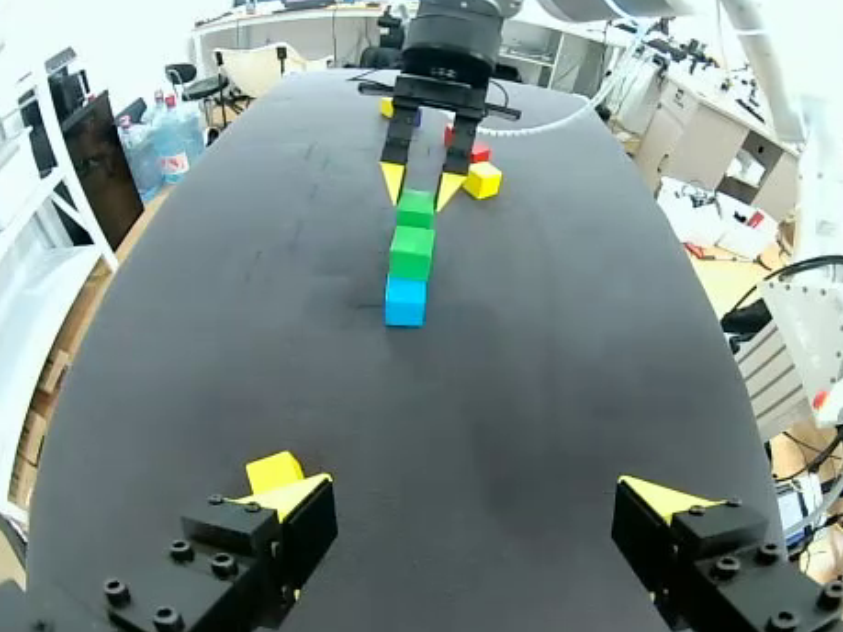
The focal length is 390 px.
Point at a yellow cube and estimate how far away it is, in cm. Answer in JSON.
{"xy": [274, 471], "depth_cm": 20.0}
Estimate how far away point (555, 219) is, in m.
0.429
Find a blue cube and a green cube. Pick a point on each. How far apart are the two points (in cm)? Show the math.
Blue cube: pixel (404, 294), depth ~ 29.0 cm
Green cube: pixel (412, 245), depth ~ 28.1 cm
Difference across the image ~ 3.7 cm
Depth difference = 29.0 - 28.1 = 0.9 cm
Total distance = sqrt(difference across the image**2 + depth difference**2) = sqrt(3.7**2 + 0.9**2) = 3.8 cm
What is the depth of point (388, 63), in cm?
185.4
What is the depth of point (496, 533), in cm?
23.0
